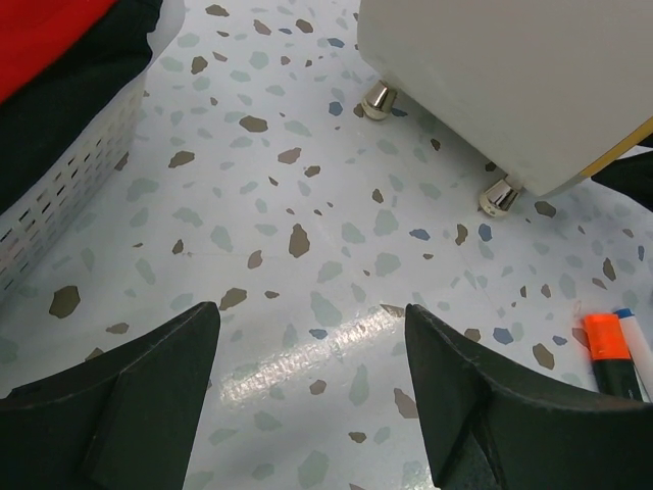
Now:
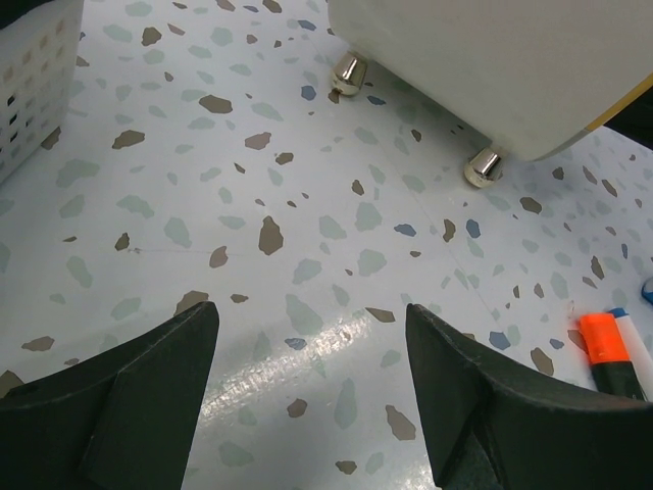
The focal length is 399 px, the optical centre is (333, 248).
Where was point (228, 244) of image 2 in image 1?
[262, 248]
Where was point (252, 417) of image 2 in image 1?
[281, 392]
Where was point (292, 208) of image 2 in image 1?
[318, 216]
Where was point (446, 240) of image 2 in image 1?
[458, 243]
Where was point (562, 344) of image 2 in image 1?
[565, 341]
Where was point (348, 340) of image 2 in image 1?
[363, 331]
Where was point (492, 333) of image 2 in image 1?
[496, 329]
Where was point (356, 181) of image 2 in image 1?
[376, 190]
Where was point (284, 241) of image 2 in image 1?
[310, 245]
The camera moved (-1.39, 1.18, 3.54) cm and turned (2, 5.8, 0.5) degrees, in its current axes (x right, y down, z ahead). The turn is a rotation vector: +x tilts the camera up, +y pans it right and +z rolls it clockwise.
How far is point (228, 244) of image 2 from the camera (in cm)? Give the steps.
Match in image 1: (262, 248)
Lens distortion: small
Without the rotation = (262, 248) rotated by (-2, -5.8, -0.5) degrees = (219, 263)
Parallax in y = 263 - 244 = 19 px
Pixels from centre = 263 - 248 = 15 px
Depth = (focal length × move down - pixels from centre × move ahead) / parallax = (399 × 1.18 - 15 × 3.54) / 19 = (470.82 - 53.1) / 19 = 417.72 / 19 = 22.0 cm
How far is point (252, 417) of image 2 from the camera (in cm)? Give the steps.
Match in image 1: (281, 392)
Lens distortion: small
Without the rotation = (281, 392) rotated by (-2, -5.8, -0.5) degrees = (240, 411)
Parallax in x = 240 - 252 = -12 px
Pixels from centre = 240 - 333 = -93 px
Depth = (focal length × move right - pixels from centre × move ahead) / parallax = (399 × (-1.39) - (-93) × 3.54) / (-12) = (-554.61 - (-329.22)) / (-12) = -225.39 / (-12) = 18.8 cm
